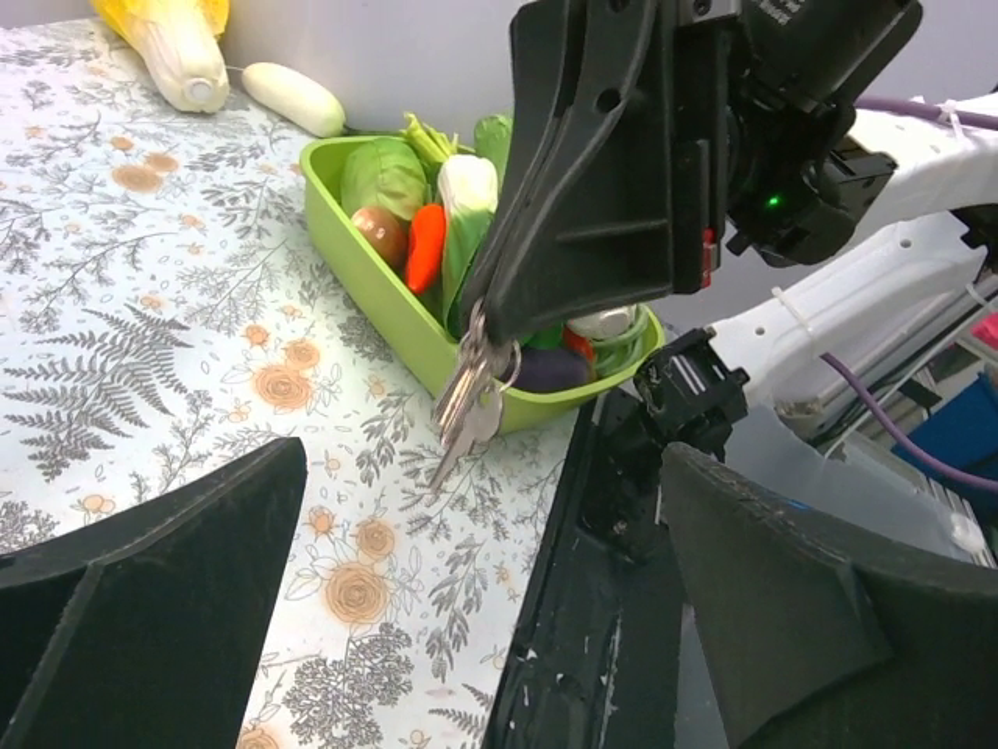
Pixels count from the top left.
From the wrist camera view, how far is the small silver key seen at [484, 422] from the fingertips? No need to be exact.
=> 2 centimeters
